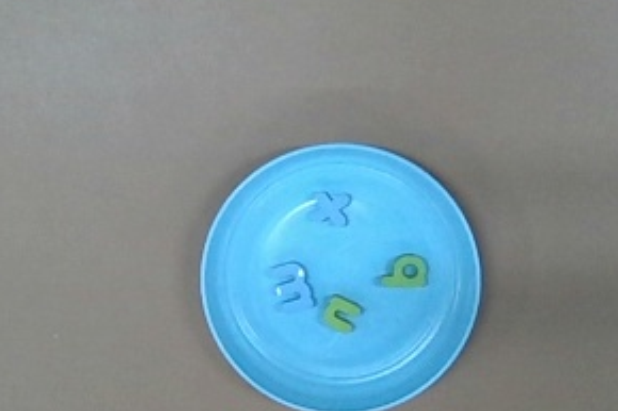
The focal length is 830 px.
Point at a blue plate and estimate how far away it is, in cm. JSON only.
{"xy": [339, 269], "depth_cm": 61.0}
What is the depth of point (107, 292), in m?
0.629
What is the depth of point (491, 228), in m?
0.605
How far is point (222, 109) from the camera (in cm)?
60.4
